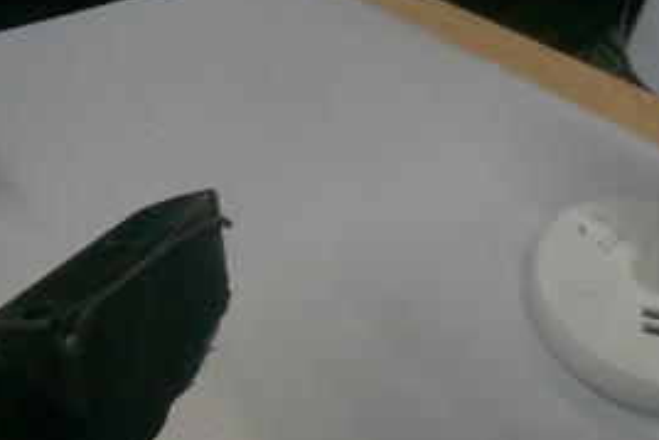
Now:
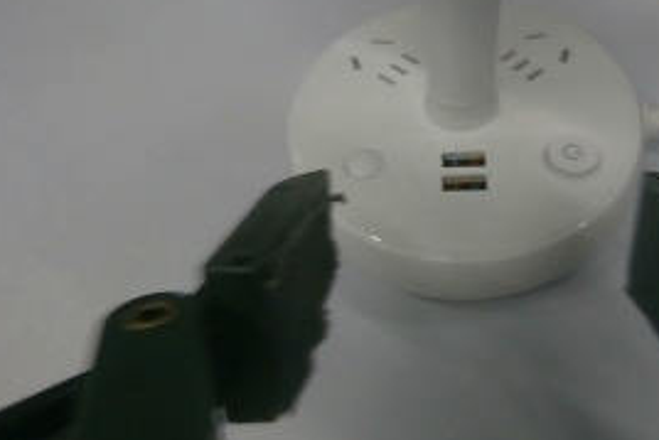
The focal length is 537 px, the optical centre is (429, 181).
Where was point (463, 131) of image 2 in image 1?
[657, 295]
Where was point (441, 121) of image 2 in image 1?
[642, 285]
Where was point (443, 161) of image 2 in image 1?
[643, 312]
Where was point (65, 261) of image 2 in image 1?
[363, 309]
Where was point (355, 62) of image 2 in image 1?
[581, 228]
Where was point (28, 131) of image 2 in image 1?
[335, 212]
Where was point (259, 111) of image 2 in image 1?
[492, 239]
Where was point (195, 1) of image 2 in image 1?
[446, 145]
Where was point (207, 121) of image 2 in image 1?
[457, 237]
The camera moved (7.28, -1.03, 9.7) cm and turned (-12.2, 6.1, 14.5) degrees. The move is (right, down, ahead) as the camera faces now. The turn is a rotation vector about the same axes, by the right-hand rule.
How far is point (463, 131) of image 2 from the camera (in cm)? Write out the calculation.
In image 1: (657, 295)
Lens distortion: small
Without the rotation = (657, 295) rotated by (12.2, -6.1, -14.5) degrees = (596, 128)
Disparity in x = 596 - 463 = 133 px
Pixels from centre = 596 - 429 = 167 px
Depth = (focal length × move right - pixels from centre × move ahead) / disparity = (537 × 7.28 - 167 × 9.7) / 133 = (3909.36 - 1619.9) / 133 = 2289.46 / 133 = 17.2 cm
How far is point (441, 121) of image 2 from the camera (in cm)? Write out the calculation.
In image 1: (642, 285)
Lens distortion: small
Without the rotation = (642, 285) rotated by (12.2, -6.1, -14.5) degrees = (581, 122)
Disparity in x = 581 - 441 = 140 px
Pixels from centre = 581 - 429 = 152 px
Depth = (focal length × move right - pixels from centre × move ahead) / disparity = (537 × 7.28 - 152 × 9.7) / 140 = (3909.36 - 1474.4) / 140 = 2434.96 / 140 = 17.4 cm
